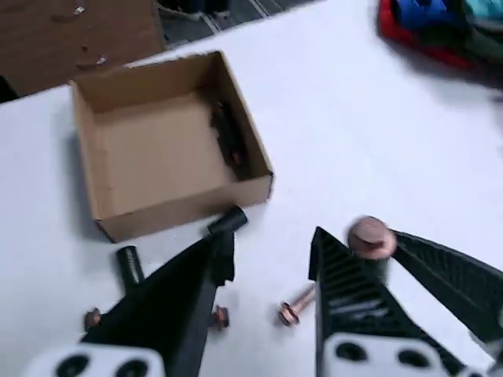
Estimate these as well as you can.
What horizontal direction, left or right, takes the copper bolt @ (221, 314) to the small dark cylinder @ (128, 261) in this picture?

left

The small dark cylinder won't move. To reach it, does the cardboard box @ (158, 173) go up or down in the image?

down

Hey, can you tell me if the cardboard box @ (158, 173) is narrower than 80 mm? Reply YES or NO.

NO

